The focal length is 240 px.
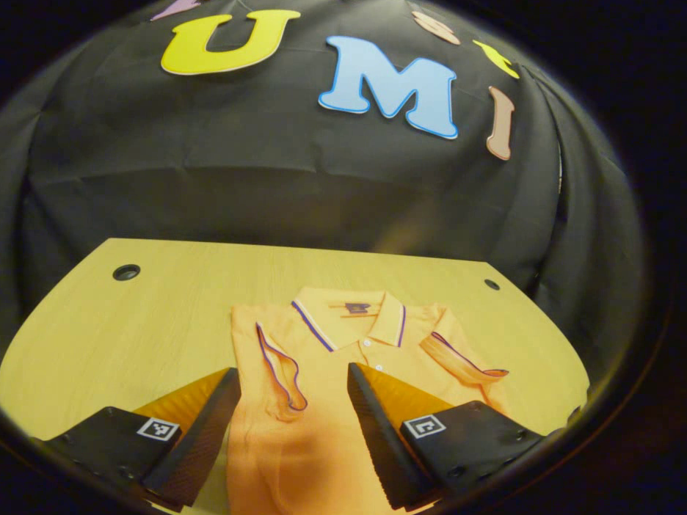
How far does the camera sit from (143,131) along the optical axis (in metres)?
0.32

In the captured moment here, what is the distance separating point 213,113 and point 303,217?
36.7 cm

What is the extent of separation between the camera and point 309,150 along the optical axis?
1.587ft

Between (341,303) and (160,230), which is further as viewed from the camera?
(160,230)

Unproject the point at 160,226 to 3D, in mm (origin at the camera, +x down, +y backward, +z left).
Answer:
(-95, -448, 447)

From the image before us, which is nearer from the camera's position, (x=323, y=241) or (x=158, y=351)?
(x=158, y=351)

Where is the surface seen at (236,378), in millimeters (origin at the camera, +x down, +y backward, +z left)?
(88, -118, 63)

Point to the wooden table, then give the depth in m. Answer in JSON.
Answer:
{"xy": [131, 325], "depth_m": 0.213}

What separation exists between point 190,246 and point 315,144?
393 mm

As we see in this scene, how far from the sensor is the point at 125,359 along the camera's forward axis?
6.43 inches

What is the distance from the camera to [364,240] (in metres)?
0.62

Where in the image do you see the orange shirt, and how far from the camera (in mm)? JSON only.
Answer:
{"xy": [337, 376], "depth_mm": 252}

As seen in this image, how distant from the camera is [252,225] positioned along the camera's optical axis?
530 mm

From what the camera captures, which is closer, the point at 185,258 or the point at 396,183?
the point at 185,258

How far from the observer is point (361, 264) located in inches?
21.44

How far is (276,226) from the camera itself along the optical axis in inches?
21.52

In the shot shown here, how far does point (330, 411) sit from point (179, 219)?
0.55 meters

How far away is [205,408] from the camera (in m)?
0.07

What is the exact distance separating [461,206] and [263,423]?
29.33 inches
